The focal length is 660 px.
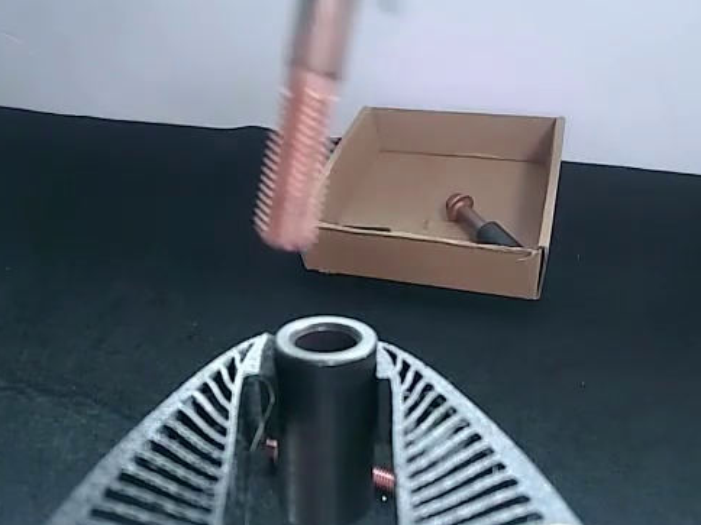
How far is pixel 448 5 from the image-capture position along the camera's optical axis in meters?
0.476

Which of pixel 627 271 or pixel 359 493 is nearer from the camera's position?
pixel 359 493

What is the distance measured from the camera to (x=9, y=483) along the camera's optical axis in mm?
367

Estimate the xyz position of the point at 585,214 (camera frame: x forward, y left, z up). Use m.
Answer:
(0.484, -0.173, 0.035)

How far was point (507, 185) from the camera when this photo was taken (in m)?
0.493

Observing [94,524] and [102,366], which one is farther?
[102,366]

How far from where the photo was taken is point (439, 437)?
10.5 centimetres

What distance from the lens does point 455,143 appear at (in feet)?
1.736

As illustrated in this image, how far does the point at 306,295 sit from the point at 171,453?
1.156 feet

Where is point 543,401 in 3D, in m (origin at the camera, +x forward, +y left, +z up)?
(0.358, -0.105, -0.075)

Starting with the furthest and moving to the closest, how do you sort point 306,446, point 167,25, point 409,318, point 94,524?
1. point 167,25
2. point 409,318
3. point 306,446
4. point 94,524

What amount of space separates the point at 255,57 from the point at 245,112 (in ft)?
0.187

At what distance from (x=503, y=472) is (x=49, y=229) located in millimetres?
553

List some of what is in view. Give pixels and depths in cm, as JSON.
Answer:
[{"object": "dark sleeve", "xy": [326, 425], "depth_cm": 12.4}, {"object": "cardboard box", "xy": [441, 187], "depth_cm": 50.4}]

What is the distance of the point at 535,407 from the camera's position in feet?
1.167

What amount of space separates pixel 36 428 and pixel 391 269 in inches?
9.32

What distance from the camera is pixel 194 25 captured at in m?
0.570

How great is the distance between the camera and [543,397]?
36.0 centimetres
